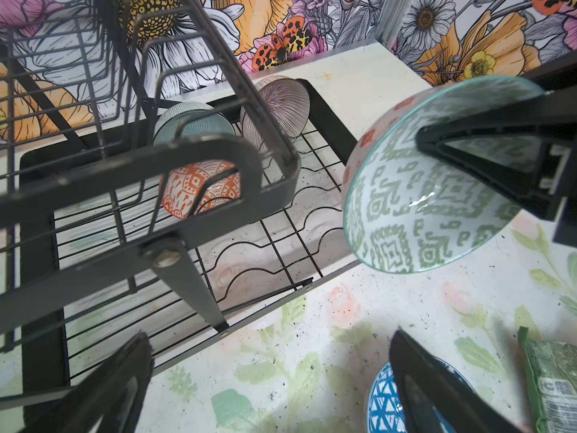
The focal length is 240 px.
For this image, determine the depth of the grey-green maze bowl located at (421, 195). Measure in mm. Tell me briefly. Around 194 millimetres.
What's the camera's distance to pixel (104, 253)? Measure in mm. Answer in a sentence. I'd estimate 65 millimetres.
Depth of pixel (223, 33) from the viewer? Measure in mm. Answer in a sentence. I'd say 428 millimetres.
depth from camera for pixel (328, 386)
Measure in mm. Tell me briefly. Depth: 278 millimetres.
